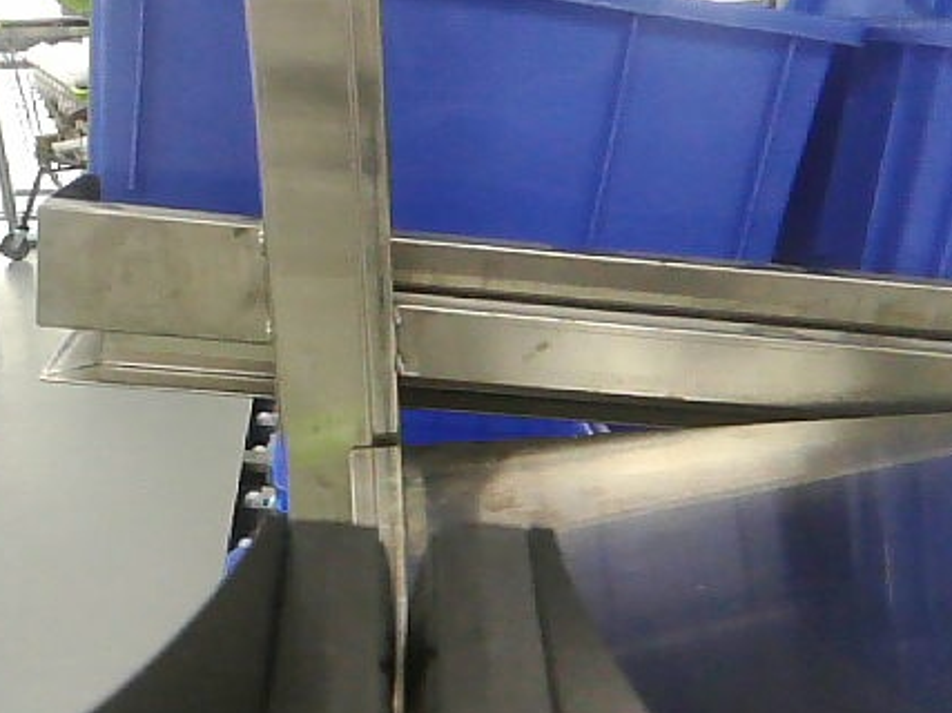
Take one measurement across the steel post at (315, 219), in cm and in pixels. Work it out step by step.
Real size ≈ 6.0 cm
Opposite edges: (264, 222), (388, 215)
Size in pixels = √((388 - 264)² + (222 - 215)²) = 124 px
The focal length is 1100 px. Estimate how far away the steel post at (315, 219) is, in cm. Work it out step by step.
Distance from the camera = focal length · real size / size in pixels = 1100 · 6.0 / 124 = 53.2 cm
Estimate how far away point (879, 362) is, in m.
0.59
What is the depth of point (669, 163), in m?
0.68
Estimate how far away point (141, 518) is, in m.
1.77
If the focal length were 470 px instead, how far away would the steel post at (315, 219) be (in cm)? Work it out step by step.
Distance from the camera = focal length · real size / size in pixels = 470 · 6.0 / 124 = 22.7 cm
